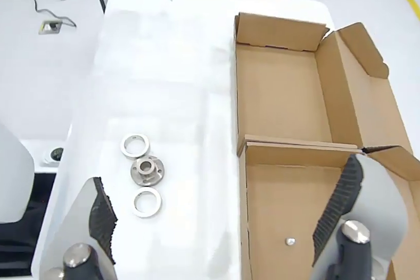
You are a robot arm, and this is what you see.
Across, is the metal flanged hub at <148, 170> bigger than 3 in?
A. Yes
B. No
B
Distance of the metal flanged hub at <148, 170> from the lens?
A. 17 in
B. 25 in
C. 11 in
A
